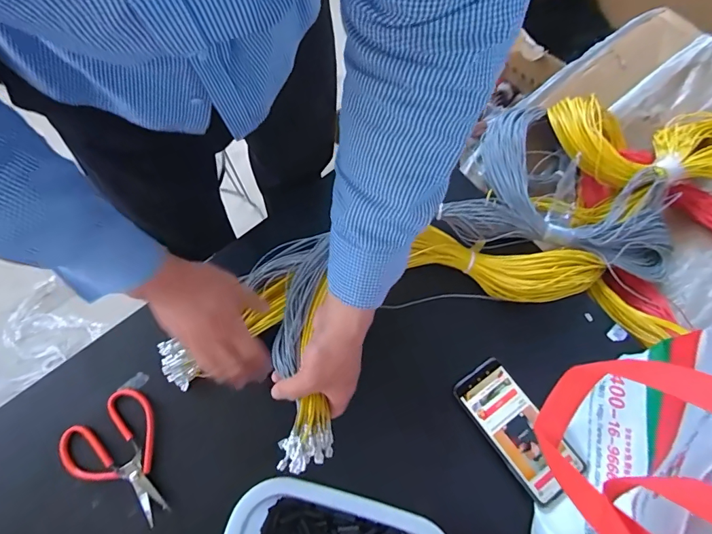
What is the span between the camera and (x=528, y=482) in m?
0.491

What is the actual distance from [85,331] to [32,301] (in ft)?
0.592

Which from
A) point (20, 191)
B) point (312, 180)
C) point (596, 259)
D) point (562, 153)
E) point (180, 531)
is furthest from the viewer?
point (312, 180)

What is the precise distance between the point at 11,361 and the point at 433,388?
121.2 centimetres

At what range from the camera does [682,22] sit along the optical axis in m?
0.756

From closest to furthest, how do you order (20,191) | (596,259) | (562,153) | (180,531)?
(20,191) → (180,531) → (596,259) → (562,153)

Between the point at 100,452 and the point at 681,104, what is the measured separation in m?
1.054

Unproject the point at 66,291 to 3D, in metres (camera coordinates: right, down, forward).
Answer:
(-0.845, 0.072, 1.204)

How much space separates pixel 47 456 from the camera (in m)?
0.501

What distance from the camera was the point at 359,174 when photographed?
34.3cm

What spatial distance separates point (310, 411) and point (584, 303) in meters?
0.422

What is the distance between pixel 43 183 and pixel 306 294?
0.268m

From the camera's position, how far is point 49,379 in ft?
1.770

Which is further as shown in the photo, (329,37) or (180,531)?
(329,37)

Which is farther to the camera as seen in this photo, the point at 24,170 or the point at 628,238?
the point at 628,238

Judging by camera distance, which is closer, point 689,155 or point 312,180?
point 689,155

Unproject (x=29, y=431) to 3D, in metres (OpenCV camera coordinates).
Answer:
(-0.409, 0.205, 0.516)

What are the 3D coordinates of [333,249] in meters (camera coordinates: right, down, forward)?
(-0.021, -0.016, 0.379)

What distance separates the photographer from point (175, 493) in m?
0.490

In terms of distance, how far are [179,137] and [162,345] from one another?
46.4cm

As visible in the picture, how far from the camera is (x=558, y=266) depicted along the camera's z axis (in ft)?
1.862

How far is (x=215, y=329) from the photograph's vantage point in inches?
17.70

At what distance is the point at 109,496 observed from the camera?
0.487 metres
